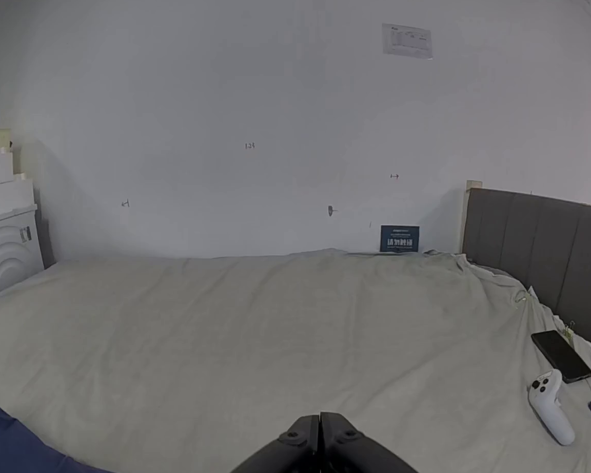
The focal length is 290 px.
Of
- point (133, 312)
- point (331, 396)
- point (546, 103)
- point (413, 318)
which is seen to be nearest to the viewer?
point (331, 396)

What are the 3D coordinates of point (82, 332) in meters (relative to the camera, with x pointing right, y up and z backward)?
(-0.521, -0.200, -0.560)

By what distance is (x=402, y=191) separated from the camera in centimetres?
120.2

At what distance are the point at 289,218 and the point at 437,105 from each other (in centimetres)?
82.6

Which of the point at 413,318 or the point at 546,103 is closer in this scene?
the point at 413,318

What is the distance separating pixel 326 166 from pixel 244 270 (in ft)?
1.813

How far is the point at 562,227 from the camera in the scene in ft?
1.689

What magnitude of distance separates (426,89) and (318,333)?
1.139 m

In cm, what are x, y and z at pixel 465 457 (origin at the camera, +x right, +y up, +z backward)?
(20.4, -26.0, -23.9)

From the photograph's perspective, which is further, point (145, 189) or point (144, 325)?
point (145, 189)

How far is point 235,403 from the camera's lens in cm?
37.1

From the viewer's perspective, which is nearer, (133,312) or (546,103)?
(133,312)

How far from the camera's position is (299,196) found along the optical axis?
1.238 m

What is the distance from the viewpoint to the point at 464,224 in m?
1.135

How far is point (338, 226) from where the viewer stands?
1.249 meters

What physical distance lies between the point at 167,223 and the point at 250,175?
1.469 ft

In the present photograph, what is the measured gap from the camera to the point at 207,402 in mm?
373

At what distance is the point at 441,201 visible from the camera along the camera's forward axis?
3.913ft

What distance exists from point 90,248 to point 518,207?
189.6cm

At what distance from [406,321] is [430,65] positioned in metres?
1.141

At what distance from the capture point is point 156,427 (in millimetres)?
317

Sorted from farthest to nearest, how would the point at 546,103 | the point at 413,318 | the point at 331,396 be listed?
1. the point at 546,103
2. the point at 413,318
3. the point at 331,396

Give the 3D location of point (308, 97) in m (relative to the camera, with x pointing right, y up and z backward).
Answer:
(0.043, 0.590, -1.161)
